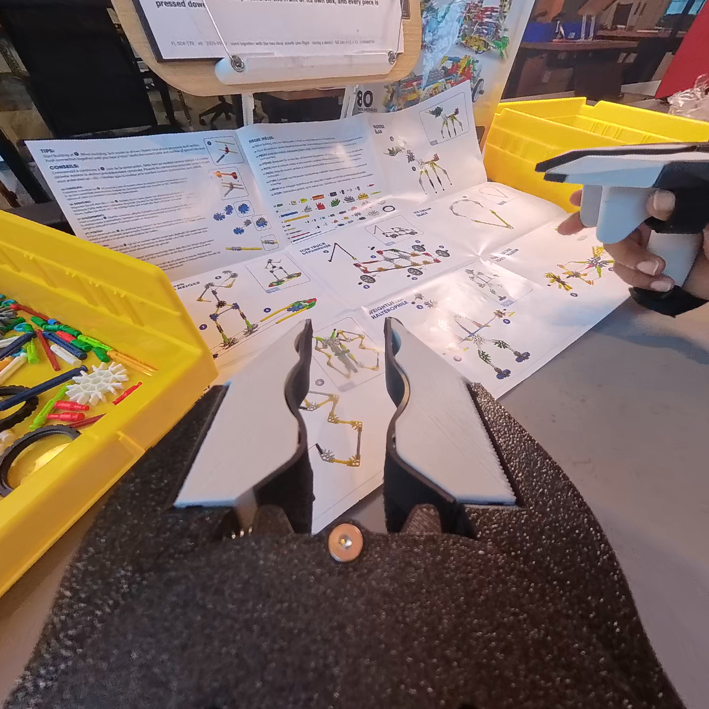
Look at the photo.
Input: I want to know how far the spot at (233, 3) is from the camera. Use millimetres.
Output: Its depth is about 271 millimetres.
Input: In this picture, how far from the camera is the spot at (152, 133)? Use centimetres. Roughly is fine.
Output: Estimated at 166 centimetres.
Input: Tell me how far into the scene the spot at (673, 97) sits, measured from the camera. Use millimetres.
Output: 478 millimetres, roughly.
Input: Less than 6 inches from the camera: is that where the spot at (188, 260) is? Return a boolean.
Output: False
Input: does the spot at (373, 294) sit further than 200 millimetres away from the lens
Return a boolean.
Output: True
